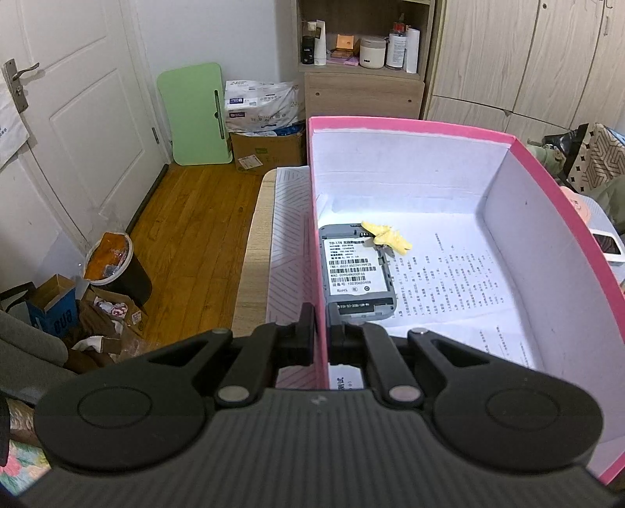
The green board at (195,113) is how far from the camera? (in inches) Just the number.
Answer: 52.0
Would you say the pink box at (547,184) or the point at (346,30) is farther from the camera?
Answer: point at (346,30)
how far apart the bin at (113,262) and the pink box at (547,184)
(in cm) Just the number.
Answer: 108.4
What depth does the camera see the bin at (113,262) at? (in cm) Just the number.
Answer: 82.1
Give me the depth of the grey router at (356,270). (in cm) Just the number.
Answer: 24.8
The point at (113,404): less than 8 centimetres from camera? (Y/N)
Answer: Y
